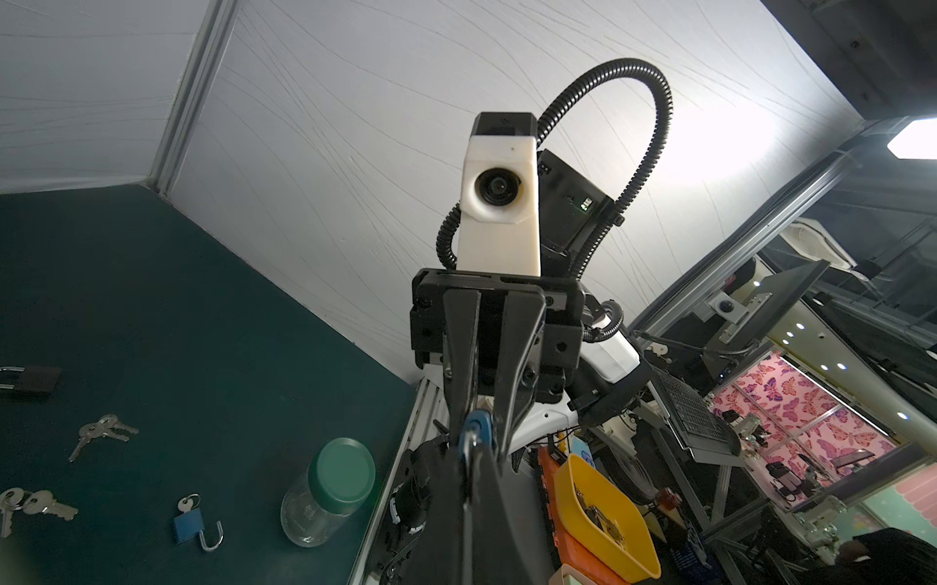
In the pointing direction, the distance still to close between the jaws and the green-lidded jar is 18.1 centimetres.
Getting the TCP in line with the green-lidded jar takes 15.2 centimetres to the left and 29.1 centimetres down.
